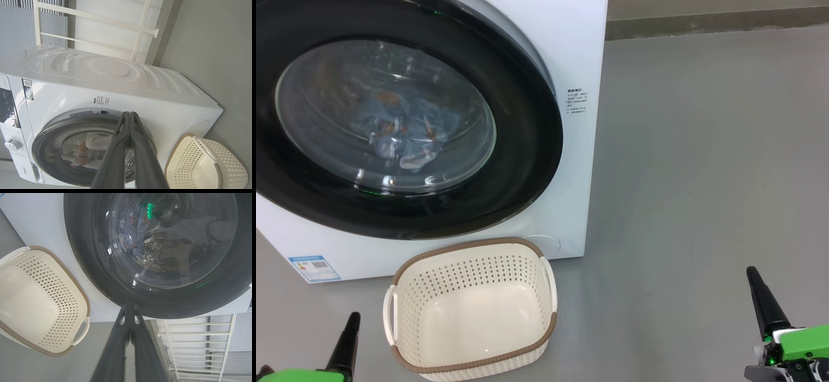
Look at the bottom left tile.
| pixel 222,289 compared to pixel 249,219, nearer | Pixel 249,219. |
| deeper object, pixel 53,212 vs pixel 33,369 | Pixel 33,369. |
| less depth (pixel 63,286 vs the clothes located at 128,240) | The clothes located at 128,240. |
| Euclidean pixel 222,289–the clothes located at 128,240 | 11.0 in. |
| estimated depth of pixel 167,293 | 14.0 in. |
